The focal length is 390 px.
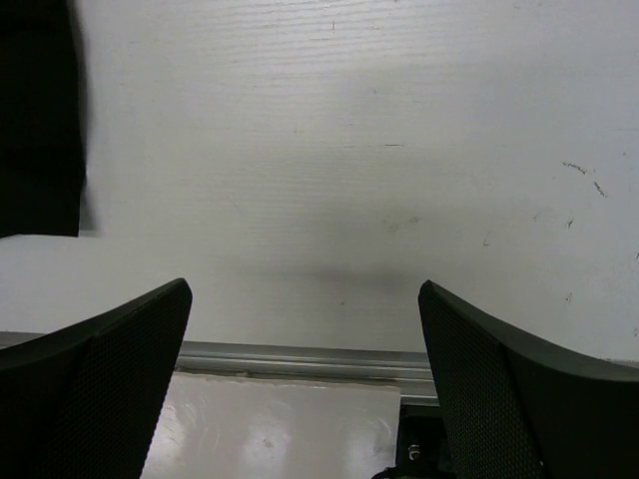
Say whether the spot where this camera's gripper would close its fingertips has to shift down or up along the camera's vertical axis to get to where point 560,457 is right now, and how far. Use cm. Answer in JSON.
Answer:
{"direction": "down", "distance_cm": 1.9}

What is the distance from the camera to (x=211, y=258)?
0.955 ft

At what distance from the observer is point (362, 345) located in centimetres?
30.3

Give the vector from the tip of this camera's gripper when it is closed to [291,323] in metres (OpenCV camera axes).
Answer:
(-0.016, 0.044, 0.154)

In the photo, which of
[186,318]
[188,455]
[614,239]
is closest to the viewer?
[186,318]

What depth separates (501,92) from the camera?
0.230 meters

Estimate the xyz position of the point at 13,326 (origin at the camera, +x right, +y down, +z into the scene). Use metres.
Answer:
(-0.267, 0.071, 0.337)

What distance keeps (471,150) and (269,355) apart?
0.216m

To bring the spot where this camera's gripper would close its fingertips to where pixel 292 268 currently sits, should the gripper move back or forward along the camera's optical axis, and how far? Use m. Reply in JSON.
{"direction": "forward", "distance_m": 0.137}

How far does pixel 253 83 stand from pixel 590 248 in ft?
0.804

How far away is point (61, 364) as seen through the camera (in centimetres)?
7.6

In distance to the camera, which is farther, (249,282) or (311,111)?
(249,282)

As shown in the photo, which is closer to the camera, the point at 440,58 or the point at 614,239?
the point at 440,58

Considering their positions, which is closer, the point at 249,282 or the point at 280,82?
the point at 280,82

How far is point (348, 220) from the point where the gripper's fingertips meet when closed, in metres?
0.126

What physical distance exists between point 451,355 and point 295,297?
190 millimetres

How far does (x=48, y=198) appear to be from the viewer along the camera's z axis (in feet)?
0.911

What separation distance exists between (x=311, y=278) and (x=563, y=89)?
0.198m

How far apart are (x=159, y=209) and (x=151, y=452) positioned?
0.240 meters

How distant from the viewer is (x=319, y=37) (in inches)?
9.06

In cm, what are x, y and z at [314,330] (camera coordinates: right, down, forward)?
(-0.4, 6.6, 30.4)

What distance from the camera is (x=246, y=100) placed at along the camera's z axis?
0.248 m

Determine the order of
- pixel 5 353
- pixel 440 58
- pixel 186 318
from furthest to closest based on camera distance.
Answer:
1. pixel 440 58
2. pixel 186 318
3. pixel 5 353

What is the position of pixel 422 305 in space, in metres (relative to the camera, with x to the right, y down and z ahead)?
(0.038, 0.023, 0.146)

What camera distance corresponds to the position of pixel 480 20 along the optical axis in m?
0.218

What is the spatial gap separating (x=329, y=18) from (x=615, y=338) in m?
0.292

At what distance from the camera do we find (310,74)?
0.782 ft
